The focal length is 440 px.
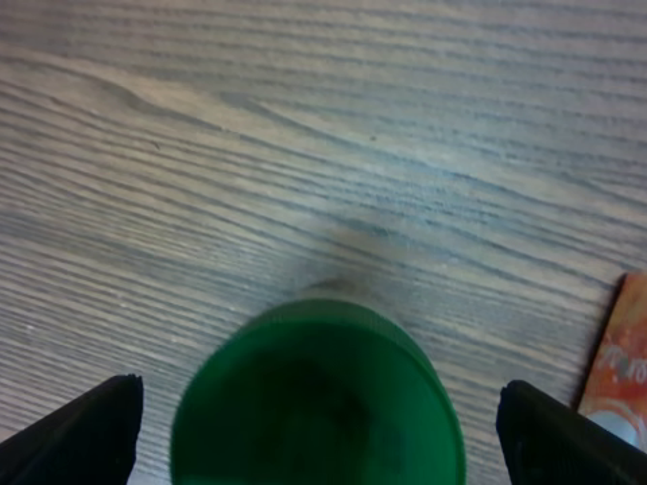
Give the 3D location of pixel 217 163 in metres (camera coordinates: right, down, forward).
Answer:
(-0.045, -0.033, 0.184)

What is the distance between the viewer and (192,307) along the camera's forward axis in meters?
0.183

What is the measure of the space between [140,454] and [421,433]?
0.472 feet

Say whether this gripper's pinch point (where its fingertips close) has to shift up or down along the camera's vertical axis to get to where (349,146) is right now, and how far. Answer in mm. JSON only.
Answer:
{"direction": "up", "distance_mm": 74}

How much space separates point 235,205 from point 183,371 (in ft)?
0.238

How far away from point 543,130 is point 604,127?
0.078 feet

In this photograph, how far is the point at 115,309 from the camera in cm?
18.5

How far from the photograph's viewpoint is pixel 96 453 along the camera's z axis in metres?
0.078

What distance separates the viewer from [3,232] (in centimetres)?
19.0

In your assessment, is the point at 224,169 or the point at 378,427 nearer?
the point at 378,427

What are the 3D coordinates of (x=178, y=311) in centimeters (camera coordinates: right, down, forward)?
(-6.1, 2.9, 18.3)

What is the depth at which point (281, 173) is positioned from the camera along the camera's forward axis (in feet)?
0.597

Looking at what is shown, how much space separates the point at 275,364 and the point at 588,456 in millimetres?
56

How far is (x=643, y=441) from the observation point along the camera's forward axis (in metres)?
0.130

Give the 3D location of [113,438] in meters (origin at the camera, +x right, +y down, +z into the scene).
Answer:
(-0.040, 0.038, 0.084)

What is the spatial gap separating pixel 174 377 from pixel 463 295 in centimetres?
12.4

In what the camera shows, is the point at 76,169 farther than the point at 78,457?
Yes

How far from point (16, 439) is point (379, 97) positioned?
0.529 feet

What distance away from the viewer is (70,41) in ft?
0.625

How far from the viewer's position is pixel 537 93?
6.91 inches

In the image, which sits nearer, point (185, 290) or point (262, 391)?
point (262, 391)

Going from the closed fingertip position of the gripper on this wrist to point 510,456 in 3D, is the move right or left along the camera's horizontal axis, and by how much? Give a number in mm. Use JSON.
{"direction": "right", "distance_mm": 39}

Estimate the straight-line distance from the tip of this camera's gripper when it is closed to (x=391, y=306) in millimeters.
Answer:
87

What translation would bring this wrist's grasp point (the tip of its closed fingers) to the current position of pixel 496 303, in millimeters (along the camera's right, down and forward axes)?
(69, -10, 79)

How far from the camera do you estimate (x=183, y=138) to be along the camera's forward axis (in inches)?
7.30
